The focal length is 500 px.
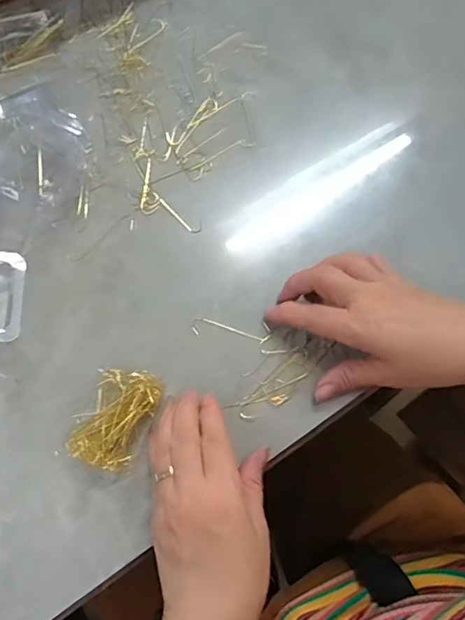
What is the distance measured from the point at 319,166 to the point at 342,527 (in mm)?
398

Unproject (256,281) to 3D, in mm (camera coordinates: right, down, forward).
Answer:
(20, -24, 421)

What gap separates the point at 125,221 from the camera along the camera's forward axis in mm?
433

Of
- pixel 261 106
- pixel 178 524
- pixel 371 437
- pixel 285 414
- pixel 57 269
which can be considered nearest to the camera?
pixel 178 524

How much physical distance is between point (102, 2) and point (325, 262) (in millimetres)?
398

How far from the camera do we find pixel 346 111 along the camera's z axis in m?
0.48

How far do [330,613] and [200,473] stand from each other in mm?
190

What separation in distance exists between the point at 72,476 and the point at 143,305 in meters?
0.14

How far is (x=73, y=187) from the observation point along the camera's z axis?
0.45m

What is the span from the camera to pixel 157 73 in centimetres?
50.3

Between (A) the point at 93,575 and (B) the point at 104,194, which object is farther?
(B) the point at 104,194

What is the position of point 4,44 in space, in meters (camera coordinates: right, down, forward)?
(-0.230, -0.267, 0.510)

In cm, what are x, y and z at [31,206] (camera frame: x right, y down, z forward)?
(-17.6, -9.1, 43.9)

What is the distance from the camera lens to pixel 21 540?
337 mm

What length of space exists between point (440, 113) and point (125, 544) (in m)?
0.46

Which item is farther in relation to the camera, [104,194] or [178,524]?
[104,194]

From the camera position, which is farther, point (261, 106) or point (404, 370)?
point (261, 106)

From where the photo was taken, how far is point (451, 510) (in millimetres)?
528

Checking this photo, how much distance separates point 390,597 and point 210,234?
324 mm

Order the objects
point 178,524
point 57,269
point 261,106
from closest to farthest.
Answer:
point 178,524 < point 57,269 < point 261,106

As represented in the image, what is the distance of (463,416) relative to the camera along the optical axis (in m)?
0.68

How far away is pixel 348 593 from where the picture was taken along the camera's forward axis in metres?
0.40

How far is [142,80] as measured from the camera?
0.50m
